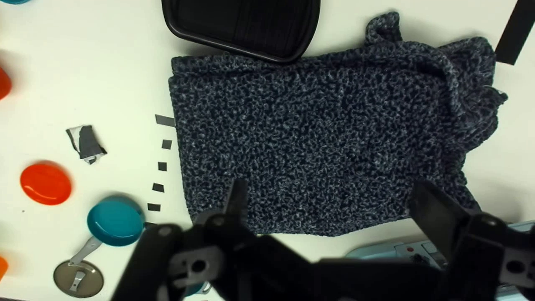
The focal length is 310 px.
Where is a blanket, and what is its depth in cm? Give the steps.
Pixel: (305, 138)
Opposite edges: (180, 162), (505, 94)
Apparent size = √((505 - 180)² + (162 - 94)²) = 332 px
Real size ≈ 57.8 cm
Depth = focal length × real size / apparent size = 310 × 57.8 / 332 = 54.0 cm
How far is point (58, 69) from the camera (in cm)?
56.1
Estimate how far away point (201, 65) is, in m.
0.519
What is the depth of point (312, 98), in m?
0.537
